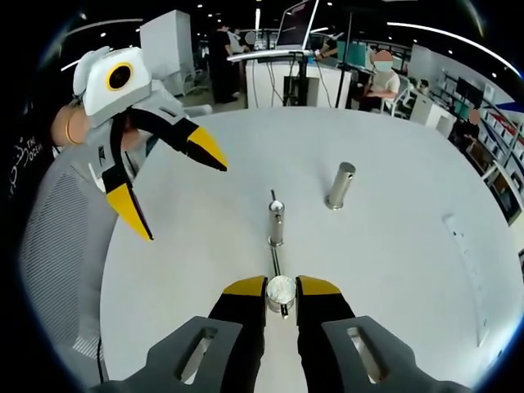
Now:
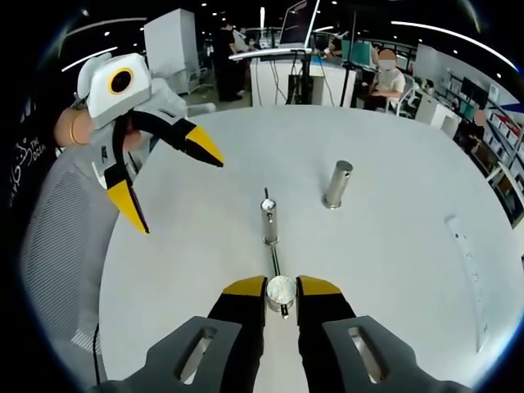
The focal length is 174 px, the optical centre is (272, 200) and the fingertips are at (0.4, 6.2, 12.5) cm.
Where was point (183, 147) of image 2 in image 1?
[185, 149]
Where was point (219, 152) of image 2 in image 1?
[221, 155]
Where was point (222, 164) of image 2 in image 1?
[225, 168]
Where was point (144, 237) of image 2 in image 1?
[145, 241]
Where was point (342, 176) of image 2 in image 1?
[345, 177]
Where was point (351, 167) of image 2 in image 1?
[354, 169]
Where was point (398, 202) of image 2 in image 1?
[397, 202]
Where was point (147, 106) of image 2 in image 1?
[147, 103]
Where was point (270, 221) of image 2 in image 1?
[279, 222]
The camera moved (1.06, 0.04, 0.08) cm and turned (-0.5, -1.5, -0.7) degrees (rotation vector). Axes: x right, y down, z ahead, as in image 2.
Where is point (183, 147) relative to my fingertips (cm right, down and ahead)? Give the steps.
Same point in image 1: (185, 149)
Lens distortion: too large to triangulate
Depth by eye ≈ 15.4 cm
Right of the camera ≈ -9.0 cm
Down from the camera ≈ -5.3 cm
From the fingertips = (right, down, depth) - fingertips = (-9.0, -5.3, 15.4) - (0.4, 6.2, 12.5) = (-9.4, -11.5, 2.9) cm
Would the fingertips close on that exact spot? no
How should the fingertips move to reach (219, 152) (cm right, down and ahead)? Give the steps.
Same point in image 1: (221, 155)
Lens distortion: too large to triangulate
Depth by eye ≈ 15.9 cm
Right of the camera ≈ -5.2 cm
Down from the camera ≈ -4.6 cm
From the fingertips = (right, down, depth) - fingertips = (-5.2, -4.6, 15.9) - (0.4, 6.2, 12.5) = (-5.6, -10.8, 3.4) cm
Would the fingertips close on that exact spot? no
